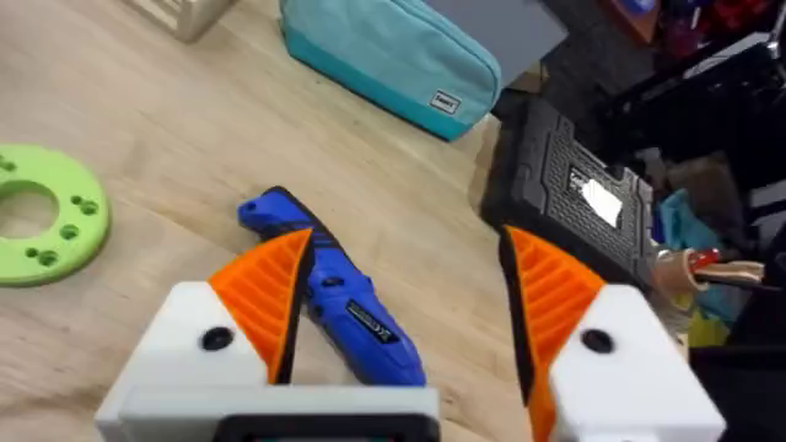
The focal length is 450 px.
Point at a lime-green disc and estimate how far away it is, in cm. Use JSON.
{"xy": [44, 215], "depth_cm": 29.2}
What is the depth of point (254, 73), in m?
0.409
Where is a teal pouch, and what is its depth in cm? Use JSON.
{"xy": [393, 55], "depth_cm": 43.0}
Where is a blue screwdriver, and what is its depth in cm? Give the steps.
Pixel: (332, 289)
Endpoints: (310, 311), (361, 273)
Size in pixels = sqrt((361 - 310)**2 + (311 - 273)**2) = 64 px
Physical size ~ 4.8 cm
Distance = focal length * physical size / size in pixels = 450 * 4.8 / 64 = 33.8 cm
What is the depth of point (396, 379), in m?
0.326
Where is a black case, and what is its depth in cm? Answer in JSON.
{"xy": [577, 184], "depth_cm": 51.1}
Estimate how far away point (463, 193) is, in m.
0.499
